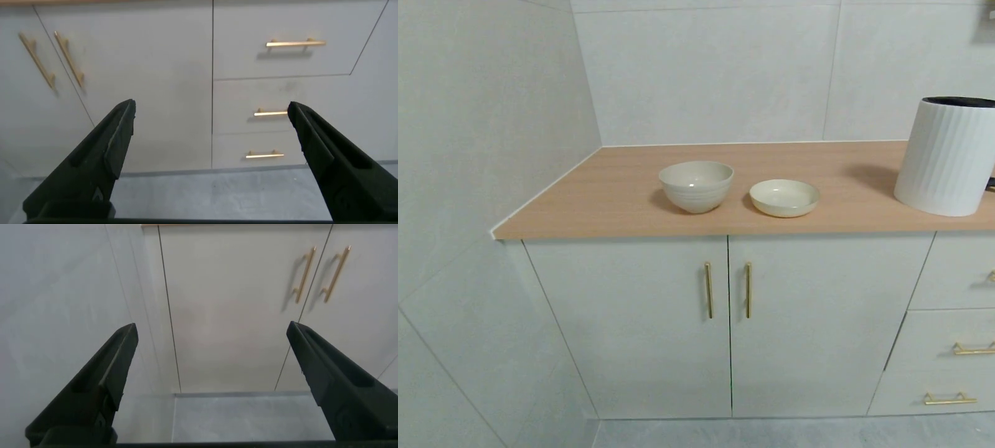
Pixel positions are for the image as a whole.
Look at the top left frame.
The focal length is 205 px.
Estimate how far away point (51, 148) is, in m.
0.748
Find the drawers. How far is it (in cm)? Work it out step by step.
Position in the image: (286, 62)
Endpoints: (214, 40), (368, 35)
Size in pixels = √((368 - 214)² + (40 - 35)²) = 154 px
True size ≈ 37.4 cm
Depth = focal length × true size / size in pixels = 205 × 37.4 / 154 = 49.8 cm
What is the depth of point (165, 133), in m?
0.685
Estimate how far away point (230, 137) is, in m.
0.702
